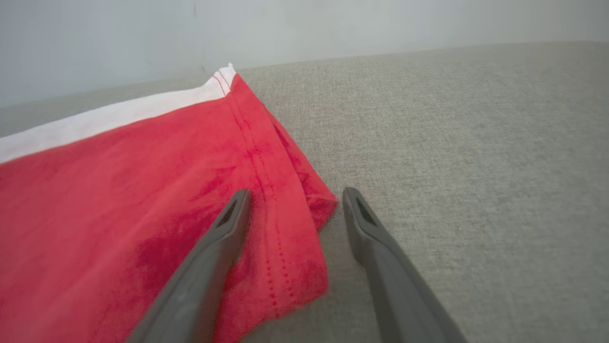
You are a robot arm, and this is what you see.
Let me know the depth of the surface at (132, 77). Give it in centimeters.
About 40.2 centimeters.
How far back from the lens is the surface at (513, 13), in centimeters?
About 29.5 centimeters.
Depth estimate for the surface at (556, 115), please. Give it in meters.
About 0.108 meters.
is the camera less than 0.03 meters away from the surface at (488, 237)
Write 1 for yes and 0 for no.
0
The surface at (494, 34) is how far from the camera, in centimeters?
About 31.7 centimeters.
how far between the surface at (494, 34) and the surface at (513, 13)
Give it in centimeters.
About 3.0 centimeters.
